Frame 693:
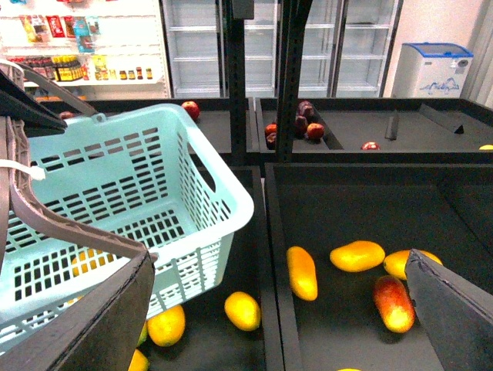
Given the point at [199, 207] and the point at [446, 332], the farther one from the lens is the point at [199, 207].
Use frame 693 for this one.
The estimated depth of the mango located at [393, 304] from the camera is 559 mm.
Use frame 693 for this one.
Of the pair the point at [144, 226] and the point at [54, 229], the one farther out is the point at [144, 226].
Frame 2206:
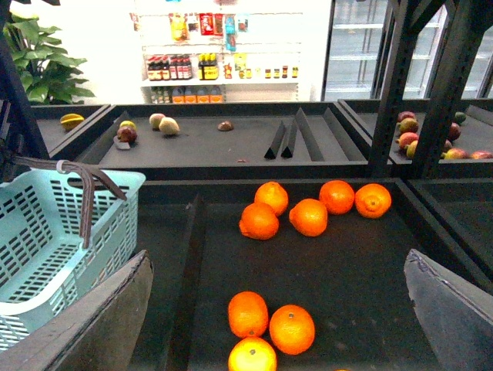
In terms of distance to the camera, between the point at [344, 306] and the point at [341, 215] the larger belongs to the point at [341, 215].
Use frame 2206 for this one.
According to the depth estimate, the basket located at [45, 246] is 728 mm from the camera.
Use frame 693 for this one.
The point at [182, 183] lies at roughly 571 mm from the camera.
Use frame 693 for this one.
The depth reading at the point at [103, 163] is 498 mm.
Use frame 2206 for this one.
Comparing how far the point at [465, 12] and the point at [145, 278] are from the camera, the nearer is the point at [145, 278].
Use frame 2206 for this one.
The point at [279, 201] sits 812 mm from the camera.
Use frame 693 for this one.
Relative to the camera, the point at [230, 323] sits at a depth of 573 mm.
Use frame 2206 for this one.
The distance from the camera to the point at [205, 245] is 758 mm.
